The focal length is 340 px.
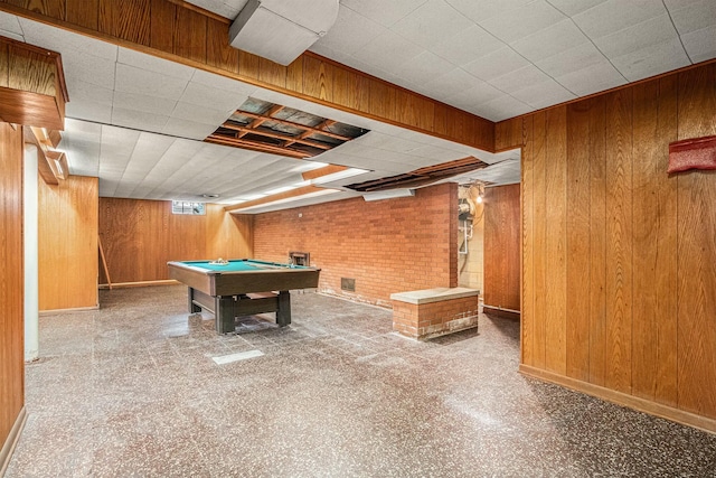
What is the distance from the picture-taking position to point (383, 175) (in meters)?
5.09

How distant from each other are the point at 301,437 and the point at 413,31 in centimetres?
267

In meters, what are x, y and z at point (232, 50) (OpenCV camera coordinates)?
(-0.75, -1.13, 2.05)

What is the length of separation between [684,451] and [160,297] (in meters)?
8.72

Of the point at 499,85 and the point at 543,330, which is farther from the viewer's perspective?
the point at 543,330

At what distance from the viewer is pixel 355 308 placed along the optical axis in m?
6.81

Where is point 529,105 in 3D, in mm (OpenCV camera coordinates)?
(1586, -1229, 3166)

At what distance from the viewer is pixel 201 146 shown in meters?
4.30

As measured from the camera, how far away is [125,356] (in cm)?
384

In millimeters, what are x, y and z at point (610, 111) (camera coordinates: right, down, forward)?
(2097, -1060, 2850)

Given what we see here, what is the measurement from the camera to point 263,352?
4.06 m

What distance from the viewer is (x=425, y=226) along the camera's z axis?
19.8 feet

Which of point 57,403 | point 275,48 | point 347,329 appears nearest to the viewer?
point 275,48

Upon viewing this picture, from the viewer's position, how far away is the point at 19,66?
173cm

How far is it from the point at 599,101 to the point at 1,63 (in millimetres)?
3991

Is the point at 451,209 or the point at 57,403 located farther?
the point at 451,209

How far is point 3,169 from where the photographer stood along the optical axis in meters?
2.05

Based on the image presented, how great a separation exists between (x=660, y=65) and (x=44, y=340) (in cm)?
698

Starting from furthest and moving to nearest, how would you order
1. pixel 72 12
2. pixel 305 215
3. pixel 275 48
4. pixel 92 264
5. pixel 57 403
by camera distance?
pixel 305 215, pixel 92 264, pixel 57 403, pixel 275 48, pixel 72 12

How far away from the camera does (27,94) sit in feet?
5.71

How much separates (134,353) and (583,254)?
480 centimetres

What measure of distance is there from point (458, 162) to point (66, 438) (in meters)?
4.42

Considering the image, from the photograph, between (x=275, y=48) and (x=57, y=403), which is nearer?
(x=275, y=48)
